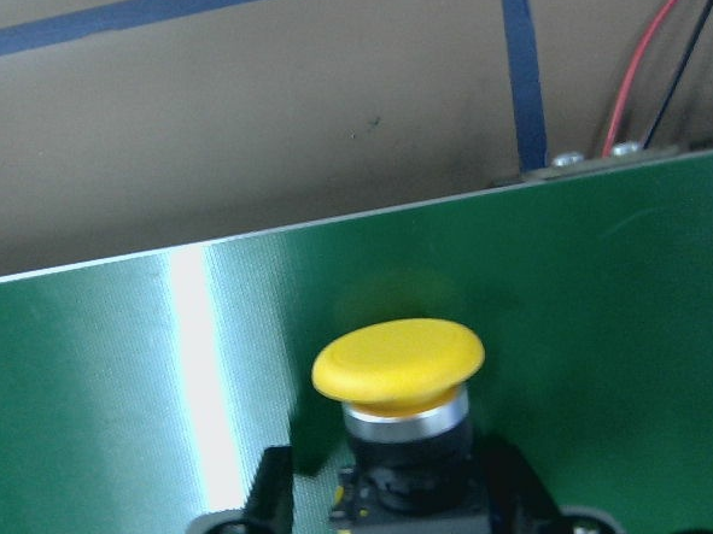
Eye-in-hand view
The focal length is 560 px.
Of the surface at 10,345 and the surface at 647,224, which has the smaller depth? -> surface at 647,224
Depth estimate for the surface at 519,84, please. In centimetres, please. No need to be exact. -> 20
Depth to the surface at 571,347, please. In centimetres, please. No need to be exact. -> 15
The surface at 279,217 and the surface at 647,224: distance, in centimetres? No need to be exact. -> 13
Okay, the surface at 279,217 versus the surface at 314,453: which one's closer to the camera? -> surface at 314,453
